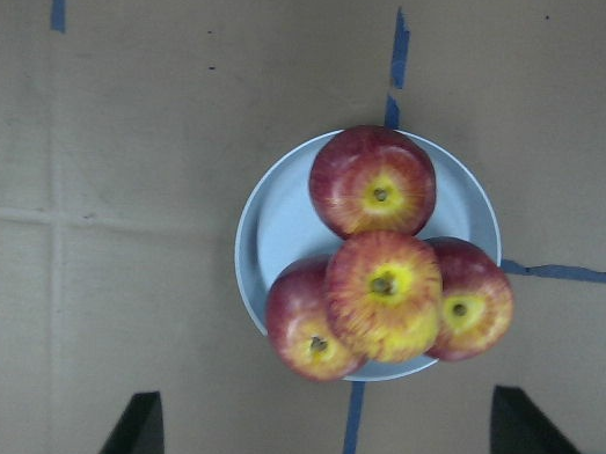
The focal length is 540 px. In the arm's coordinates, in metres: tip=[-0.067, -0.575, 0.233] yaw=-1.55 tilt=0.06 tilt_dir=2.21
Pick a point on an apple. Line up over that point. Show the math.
Apple: at (372, 178)
Spot straight below the gripper: (317, 263)
Gap right in the image ≈ 0.031 m
Gap up in the image ≈ 0.055 m
Image right, in the arm's axes = (cos(yaw), sin(yaw)) = (cos(-1.55), sin(-1.55)) = (0.021, -1.000)
Image up, in the arm's axes = (-sin(yaw), cos(yaw)) = (1.000, 0.021)
Move = gap right × image right + gap up × image up = 0.031 × (0.021, -1.000) + 0.055 × (1.000, 0.021) = (0.056, -0.030) m
Target = tip + move = (-0.067, -0.575) + (0.056, -0.030) = (-0.011, -0.605) m
Distance to move = √(0.056² + (-0.030)²) = 0.064 m
Already lined up (within 0.02 m)? 0.064 ≥ 0.02, so no
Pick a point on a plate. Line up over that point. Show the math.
Plate: at (283, 231)
Spot straight below the gripper: (317, 263)
Gap right in the image ≈ -0.024 m
Gap up in the image ≈ 0.013 m
Image right, in the arm's axes = (cos(yaw), sin(yaw)) = (cos(-1.55), sin(-1.55)) = (0.021, -1.000)
Image up, in the arm's axes = (-sin(yaw), cos(yaw)) = (1.000, 0.021)
Move = gap right × image right + gap up × image up = -0.024 × (0.021, -1.000) + 0.013 × (1.000, 0.021) = (0.012, 0.024) m
Target = tip + move = (-0.067, -0.575) + (0.012, 0.024) = (-0.055, -0.551) m
Distance to move = √(0.012² + 0.024²) = 0.027 m
Already lined up (within 0.02 m)? 0.027 ≥ 0.02, so no
